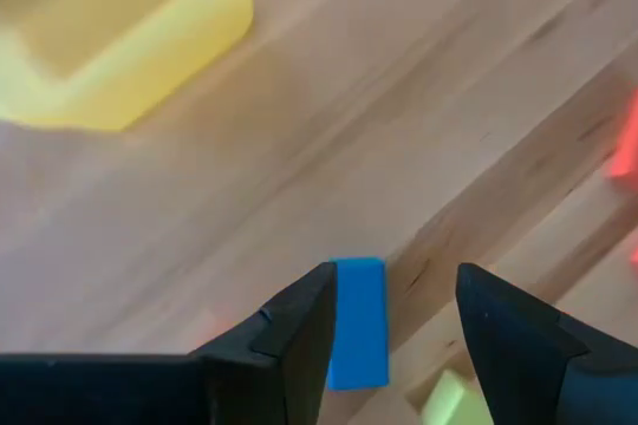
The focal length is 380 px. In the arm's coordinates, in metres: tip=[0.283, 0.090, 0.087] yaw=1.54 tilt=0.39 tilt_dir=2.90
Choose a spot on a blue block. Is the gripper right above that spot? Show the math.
Blue block: pixel (357, 321)
Spot straight below the gripper: (376, 259)
Gap right in the picture ≈ -0.009 m
Gap up in the picture ≈ -0.030 m
Picture right, in the arm's axes = (cos(yaw), sin(yaw)) = (cos(1.54), sin(1.54)) = (0.031, 1.000)
Picture up, in the arm's axes = (-sin(yaw), cos(yaw)) = (-1.000, 0.031)
Move = gap right × picture right + gap up × picture up = -0.009 × (0.031, 1.000) + (-0.030) × (-1.000, 0.031) = (0.030, -0.010) m
New position = tip + move = (0.283, 0.090) + (0.030, -0.010) = (0.313, 0.080) m
Distance to move = √(0.030² + (-0.010)²) = 0.032 m
Lined up (within 0.02 m)? 0.032 ≥ 0.02, so no
